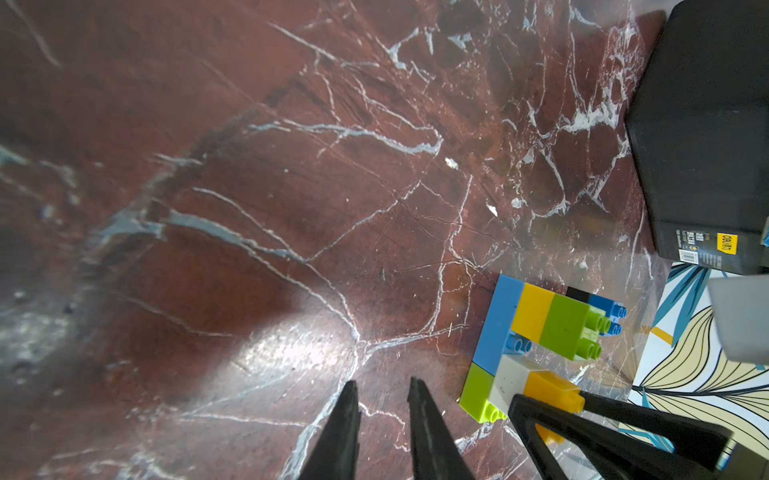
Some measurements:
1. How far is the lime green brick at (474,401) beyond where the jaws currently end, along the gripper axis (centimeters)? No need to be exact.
6 centimeters
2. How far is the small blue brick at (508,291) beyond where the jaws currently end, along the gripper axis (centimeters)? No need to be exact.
9 centimeters
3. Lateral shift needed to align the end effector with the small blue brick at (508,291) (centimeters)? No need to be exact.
9 centimeters to the right
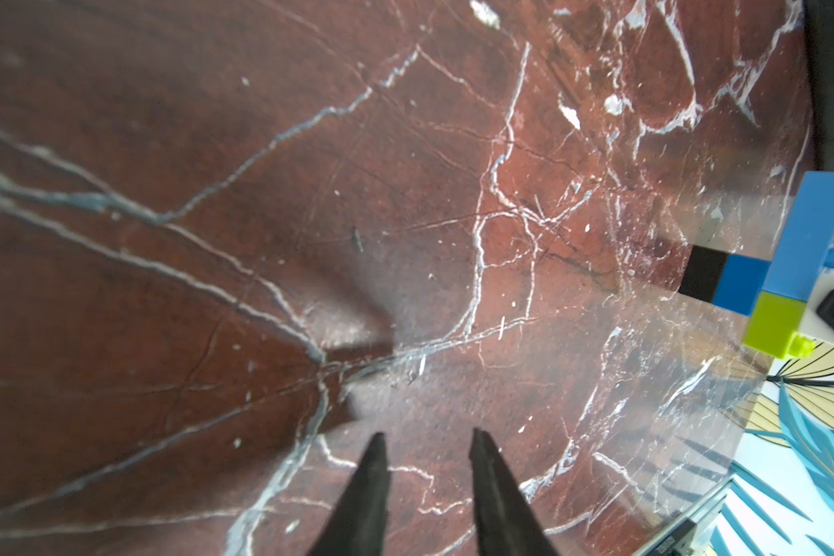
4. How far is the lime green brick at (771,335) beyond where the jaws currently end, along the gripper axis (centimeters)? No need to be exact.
8 centimeters
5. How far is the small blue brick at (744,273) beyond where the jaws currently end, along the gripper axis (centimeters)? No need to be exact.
11 centimeters
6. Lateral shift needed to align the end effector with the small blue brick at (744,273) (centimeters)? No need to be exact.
19 centimeters to the right
